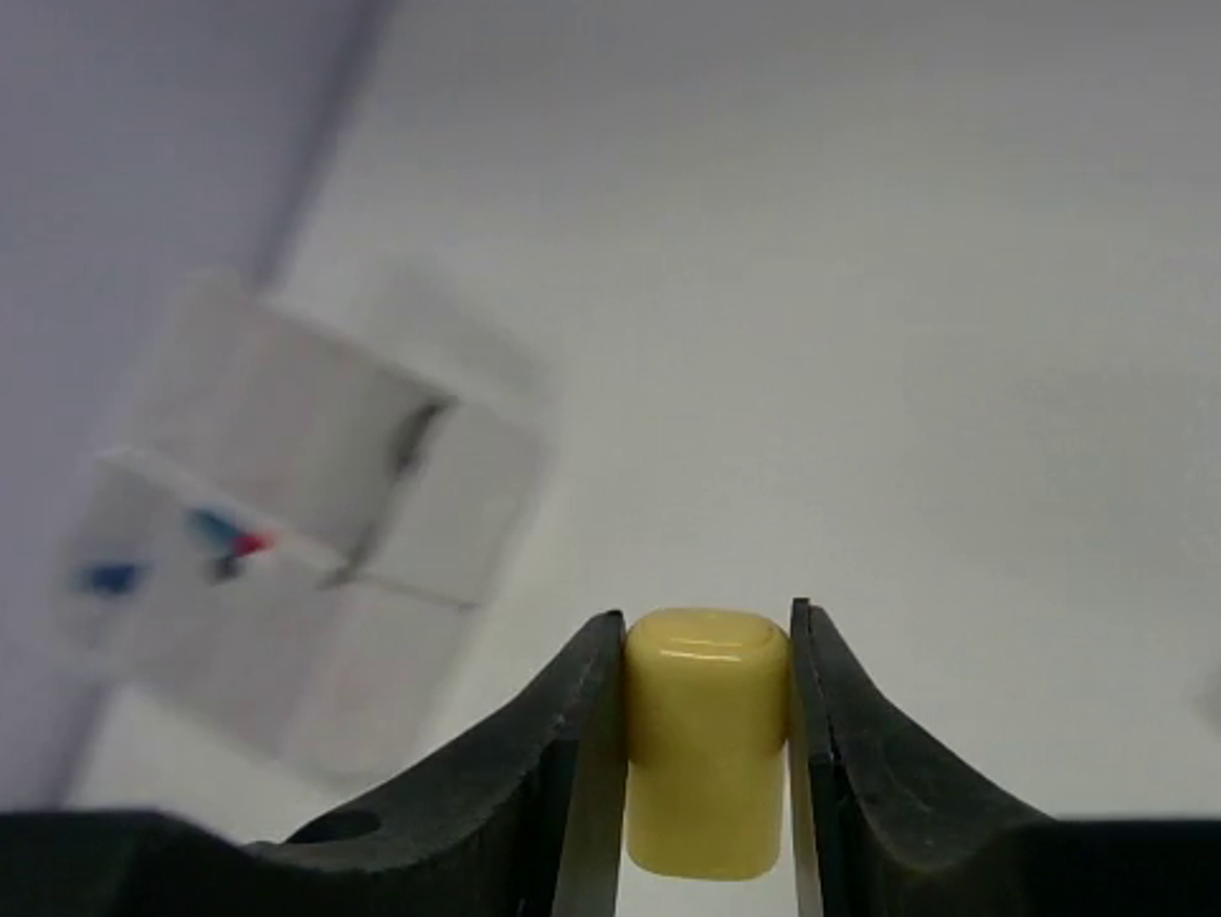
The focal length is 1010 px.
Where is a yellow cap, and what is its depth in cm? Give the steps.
Position in the image: (705, 672)
Endpoints: (708, 611), (708, 877)
Apparent size = 877 − 611 = 266 px
Real size ≈ 3.9 cm
Depth = focal length × real size ÷ apparent size = 1010 × 3.9 ÷ 266 = 14.8 cm
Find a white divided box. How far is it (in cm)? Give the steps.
Position in the image: (312, 647)
Endpoints: (198, 716), (372, 355)
Apparent size = √((372 − 198)² + (716 − 355)²) = 401 px
Real size ≈ 18.4 cm
Depth = focal length × real size ÷ apparent size = 1010 × 18.4 ÷ 401 = 46.3 cm
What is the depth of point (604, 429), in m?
0.489
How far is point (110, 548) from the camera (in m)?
0.482
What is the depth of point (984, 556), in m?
0.366
